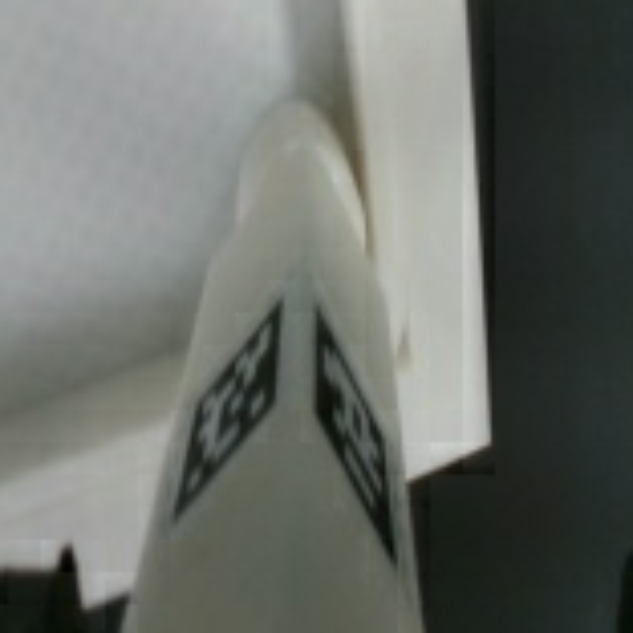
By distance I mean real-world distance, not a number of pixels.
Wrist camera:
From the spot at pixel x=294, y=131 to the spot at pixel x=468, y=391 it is 6 centimeters.
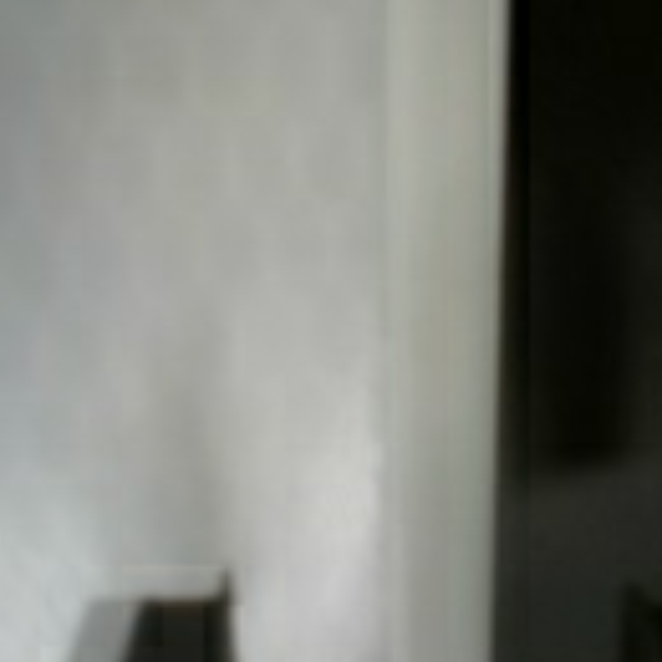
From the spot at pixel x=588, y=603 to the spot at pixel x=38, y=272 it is 7 centimeters.
